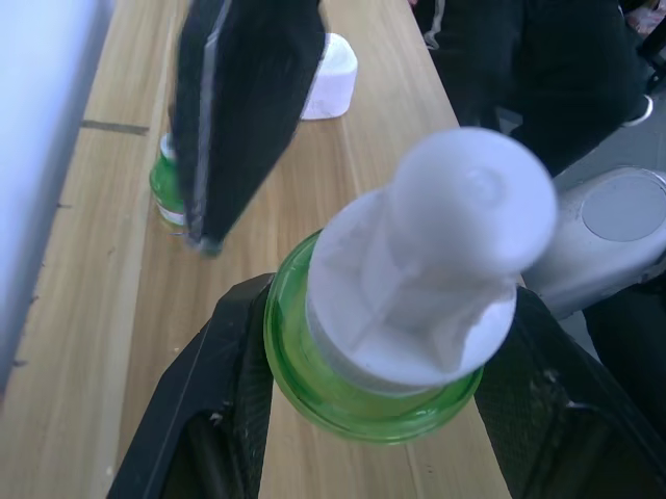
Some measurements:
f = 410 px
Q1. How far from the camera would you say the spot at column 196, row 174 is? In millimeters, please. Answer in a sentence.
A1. The spot at column 196, row 174 is at a depth of 71 mm.

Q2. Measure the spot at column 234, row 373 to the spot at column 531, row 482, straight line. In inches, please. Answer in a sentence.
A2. Taking depth into account, the spot at column 234, row 373 and the spot at column 531, row 482 are 2.0 in apart.

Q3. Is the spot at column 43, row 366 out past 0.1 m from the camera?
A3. Yes.

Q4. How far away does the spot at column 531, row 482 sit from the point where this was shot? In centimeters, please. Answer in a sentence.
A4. Along the camera's viewing axis, the spot at column 531, row 482 is 6.4 cm out.

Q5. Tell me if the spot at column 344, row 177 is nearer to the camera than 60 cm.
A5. Yes.

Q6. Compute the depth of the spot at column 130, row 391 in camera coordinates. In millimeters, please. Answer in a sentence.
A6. The estimated depth of the spot at column 130, row 391 from the camera is 214 mm.

